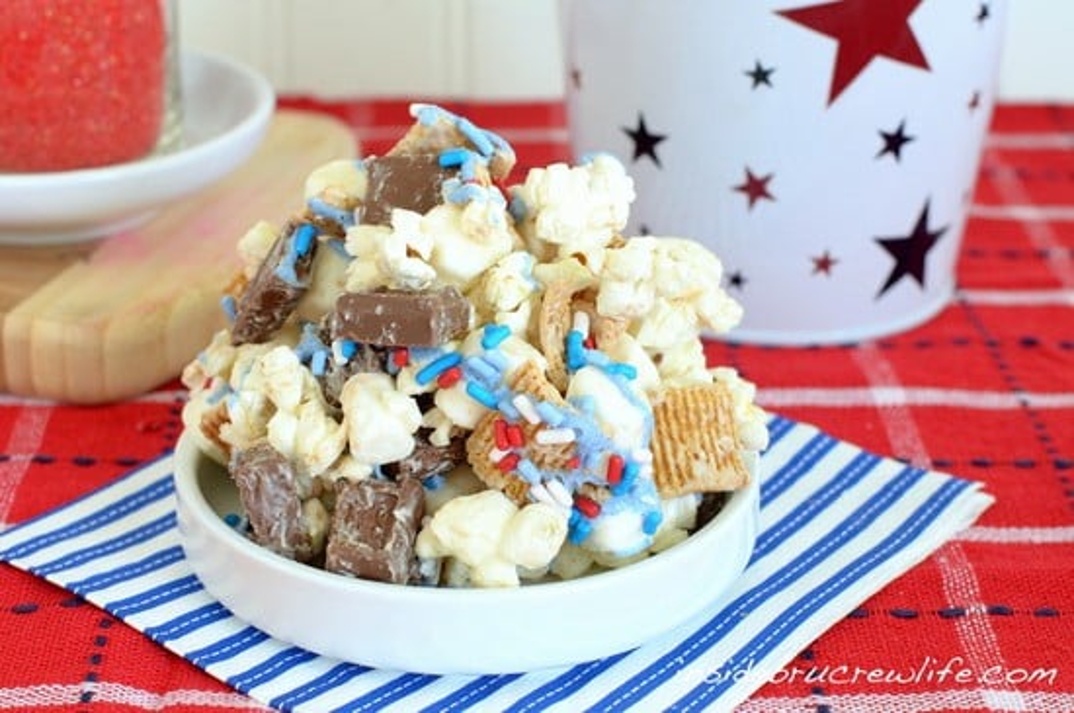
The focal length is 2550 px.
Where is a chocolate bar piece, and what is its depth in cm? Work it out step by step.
Location: (401, 317)
Edge pixels: (332, 319), (469, 315)
Span in pixels = sqrt((469 - 332)^2 + (319 - 315)^2) = 137 px
True span: about 2.9 cm
Depth = focal length * true span / span in pixels = 2550 * 2.9 / 137 = 54.0 cm
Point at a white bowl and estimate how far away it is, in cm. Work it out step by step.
Location: (442, 608)
Edge pixels: (196, 573), (707, 604)
Span in pixels = sqrt((707 - 196)^2 + (604 - 573)^2) = 512 px
True span: about 10.9 cm
Depth = focal length * true span / span in pixels = 2550 * 10.9 / 512 = 54.3 cm
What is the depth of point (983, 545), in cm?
62.6
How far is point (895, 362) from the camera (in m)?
0.747
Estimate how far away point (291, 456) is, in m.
0.561
